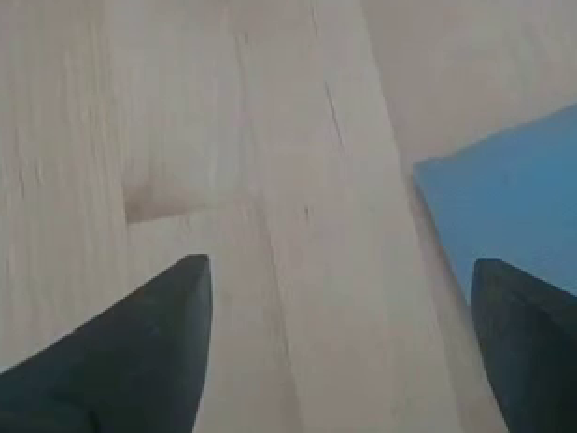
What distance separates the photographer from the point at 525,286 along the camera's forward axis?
0.293 ft

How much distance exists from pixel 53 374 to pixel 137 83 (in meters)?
0.163

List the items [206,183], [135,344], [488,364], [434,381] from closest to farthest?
1. [135,344]
2. [488,364]
3. [434,381]
4. [206,183]

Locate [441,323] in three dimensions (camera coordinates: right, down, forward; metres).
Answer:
(0.046, 0.032, 0.181)

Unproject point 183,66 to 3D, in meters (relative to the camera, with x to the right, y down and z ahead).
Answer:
(-0.037, -0.053, 0.212)

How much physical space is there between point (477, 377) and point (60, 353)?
0.452ft

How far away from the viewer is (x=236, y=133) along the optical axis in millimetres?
204

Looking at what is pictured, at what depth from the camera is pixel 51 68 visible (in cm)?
21.8

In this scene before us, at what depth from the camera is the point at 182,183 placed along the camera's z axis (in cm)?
20.1

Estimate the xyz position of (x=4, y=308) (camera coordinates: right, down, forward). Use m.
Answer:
(-0.092, 0.030, 0.198)

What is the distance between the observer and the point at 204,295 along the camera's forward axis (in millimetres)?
97

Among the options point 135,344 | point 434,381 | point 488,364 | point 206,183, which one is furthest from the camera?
point 206,183

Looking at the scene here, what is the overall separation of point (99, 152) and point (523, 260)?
14.1 centimetres

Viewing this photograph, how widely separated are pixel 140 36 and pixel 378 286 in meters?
0.123

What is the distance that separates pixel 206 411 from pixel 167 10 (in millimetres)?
140

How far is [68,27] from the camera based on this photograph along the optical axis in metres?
0.222

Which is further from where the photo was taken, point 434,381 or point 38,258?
point 38,258

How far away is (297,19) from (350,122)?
0.044 metres

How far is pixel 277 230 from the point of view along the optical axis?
7.64 inches

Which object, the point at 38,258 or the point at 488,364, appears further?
the point at 38,258

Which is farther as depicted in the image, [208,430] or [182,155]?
[182,155]

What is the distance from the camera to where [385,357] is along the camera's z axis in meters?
0.181

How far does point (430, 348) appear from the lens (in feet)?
0.591
